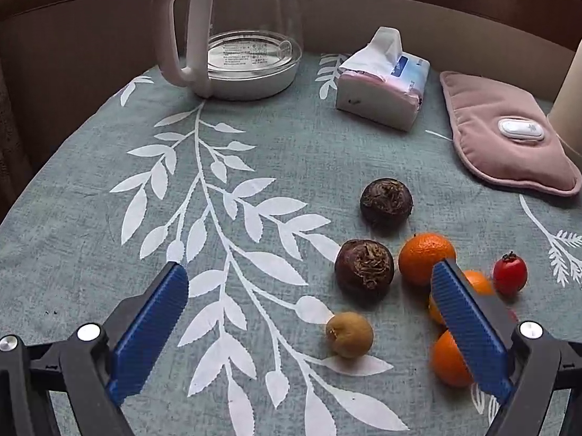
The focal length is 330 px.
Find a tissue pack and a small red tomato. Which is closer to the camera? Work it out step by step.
Tissue pack: pixel (381, 80), depth ~ 33.9 cm
Small red tomato: pixel (508, 271), depth ~ 20.1 cm
Comparison: 20.1 < 33.9
Answer: small red tomato
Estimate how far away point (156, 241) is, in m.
0.216
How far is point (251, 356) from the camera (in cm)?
16.7
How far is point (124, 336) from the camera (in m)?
0.068
